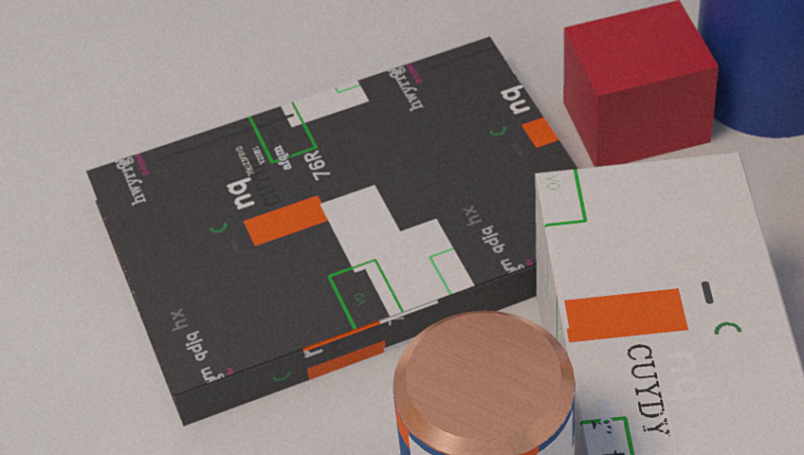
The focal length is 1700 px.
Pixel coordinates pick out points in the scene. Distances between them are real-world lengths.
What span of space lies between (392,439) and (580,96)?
174mm

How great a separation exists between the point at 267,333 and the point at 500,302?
93mm

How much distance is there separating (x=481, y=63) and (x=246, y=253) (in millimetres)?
141

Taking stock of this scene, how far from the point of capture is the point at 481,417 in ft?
1.579

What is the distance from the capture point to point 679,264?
1.932 feet

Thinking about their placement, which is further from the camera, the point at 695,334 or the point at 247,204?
the point at 247,204

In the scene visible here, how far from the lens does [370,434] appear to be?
2.103 ft

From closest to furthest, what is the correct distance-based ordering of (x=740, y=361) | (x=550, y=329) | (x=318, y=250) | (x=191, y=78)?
(x=740, y=361)
(x=550, y=329)
(x=318, y=250)
(x=191, y=78)

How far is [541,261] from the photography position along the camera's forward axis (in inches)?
24.98

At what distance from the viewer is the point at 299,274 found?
0.669 meters

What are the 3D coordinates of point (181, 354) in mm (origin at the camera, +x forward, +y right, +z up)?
(647, -84, -49)

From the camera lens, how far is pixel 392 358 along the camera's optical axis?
0.664m

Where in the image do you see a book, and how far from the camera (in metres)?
[331, 226], 0.685 metres

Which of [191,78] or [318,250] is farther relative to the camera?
[191,78]

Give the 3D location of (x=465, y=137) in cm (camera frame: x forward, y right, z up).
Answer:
(71.2, 2.7, 3.8)

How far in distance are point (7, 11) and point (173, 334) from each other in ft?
0.782

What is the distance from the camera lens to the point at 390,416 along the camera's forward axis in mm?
646

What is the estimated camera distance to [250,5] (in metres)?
0.805
